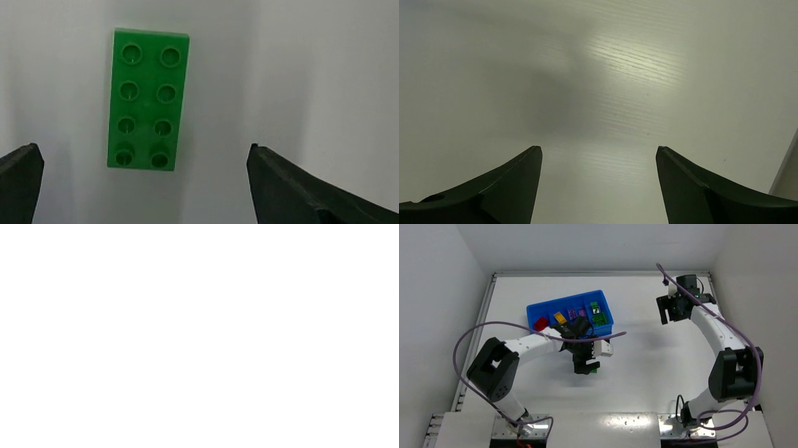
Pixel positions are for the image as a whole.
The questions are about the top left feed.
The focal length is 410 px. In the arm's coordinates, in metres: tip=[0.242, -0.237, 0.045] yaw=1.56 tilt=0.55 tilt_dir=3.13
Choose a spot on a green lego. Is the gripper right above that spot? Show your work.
Green lego: pixel (149, 99)
Spot straight below the gripper: (146, 123)
Offset right in the image ~ 0.001 m
Offset up in the image ~ 0.011 m
Image right, in the arm's axes = (cos(yaw), sin(yaw)) = (cos(1.56), sin(1.56)) = (0.011, 1.000)
Image up, in the arm's axes = (-sin(yaw), cos(yaw)) = (-1.000, 0.011)
Move = offset right * image right + offset up * image up = 0.001 * (0.011, 1.000) + 0.011 * (-1.000, 0.011) = (-0.011, 0.001) m
New position = tip + move = (0.242, -0.237) + (-0.011, 0.001) = (0.231, -0.236) m
Length of the move = sqrt((-0.011)**2 + 0.001**2) = 0.011 m
Lined up (within 0.02 m)? 0.011 < 0.02, so yes
